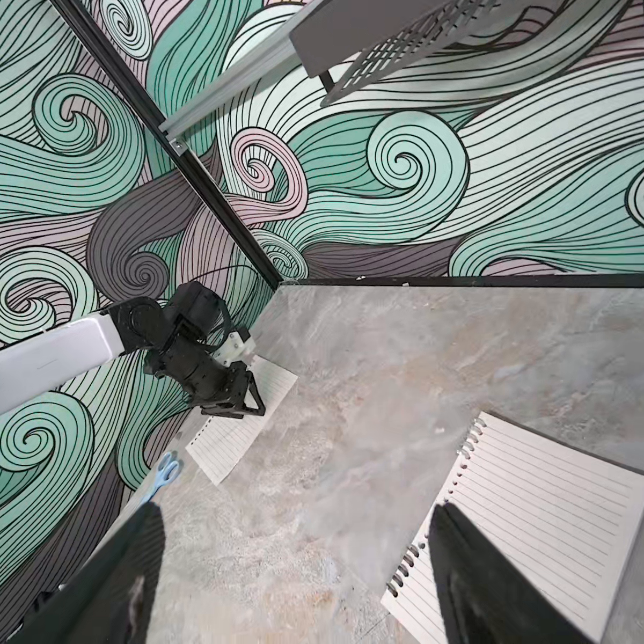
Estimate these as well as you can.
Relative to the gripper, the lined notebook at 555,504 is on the right.
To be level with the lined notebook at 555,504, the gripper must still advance 16.3 centimetres.
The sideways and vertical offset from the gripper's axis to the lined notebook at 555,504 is 23.9 centimetres to the right and 19.9 centimetres down.
